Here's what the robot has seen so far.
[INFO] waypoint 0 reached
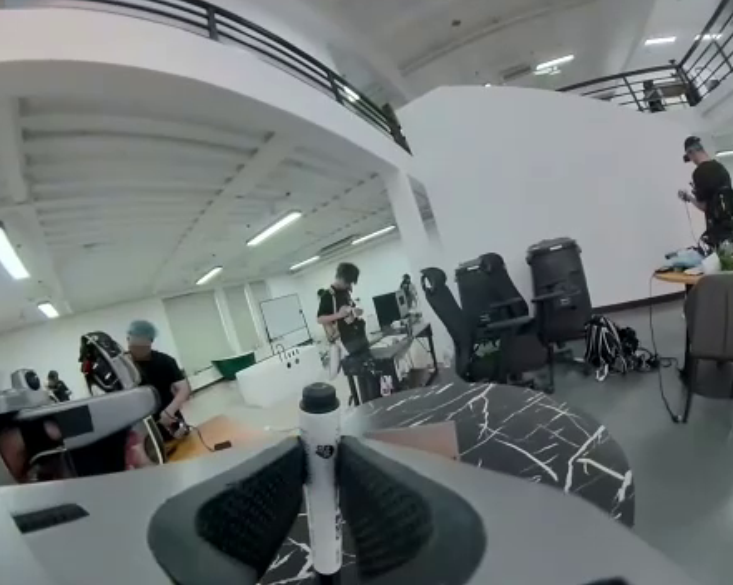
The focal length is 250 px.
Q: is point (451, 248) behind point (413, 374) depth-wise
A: yes
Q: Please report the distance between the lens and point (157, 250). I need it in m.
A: approximately 3.13 m
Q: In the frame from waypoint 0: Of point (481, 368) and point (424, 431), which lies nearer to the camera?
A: point (424, 431)
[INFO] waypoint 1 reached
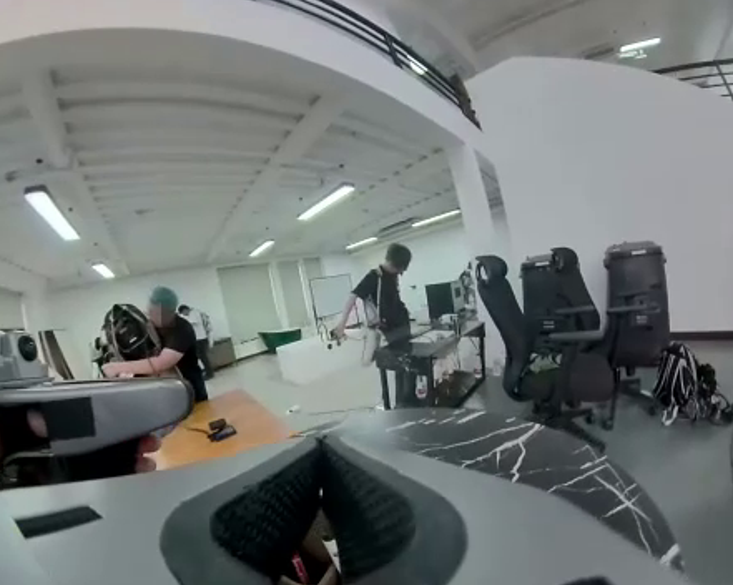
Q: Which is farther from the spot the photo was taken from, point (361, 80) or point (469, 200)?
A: point (469, 200)
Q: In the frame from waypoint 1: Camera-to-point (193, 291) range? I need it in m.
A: approximately 5.01 m
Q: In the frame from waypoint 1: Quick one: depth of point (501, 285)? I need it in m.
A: approximately 1.43 m
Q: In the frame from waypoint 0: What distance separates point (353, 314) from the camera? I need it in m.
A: approximately 2.64 m
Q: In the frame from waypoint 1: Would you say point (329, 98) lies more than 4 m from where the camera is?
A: no
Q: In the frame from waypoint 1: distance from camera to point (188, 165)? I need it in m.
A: approximately 2.05 m
